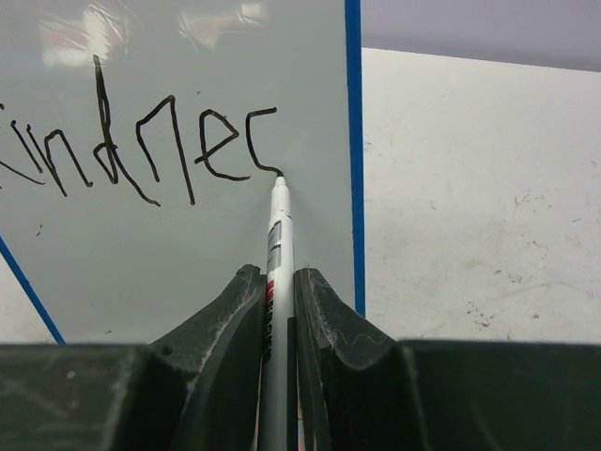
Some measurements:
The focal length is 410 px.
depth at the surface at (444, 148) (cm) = 45.4
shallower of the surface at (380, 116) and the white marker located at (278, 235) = white marker located at (278, 235)
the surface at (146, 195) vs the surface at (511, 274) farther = surface at (511, 274)
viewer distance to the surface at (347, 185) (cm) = 19.1
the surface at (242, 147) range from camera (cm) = 18.5
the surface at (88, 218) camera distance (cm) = 21.5
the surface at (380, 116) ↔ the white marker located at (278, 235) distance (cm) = 38.7
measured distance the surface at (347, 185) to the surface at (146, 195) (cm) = 10.1
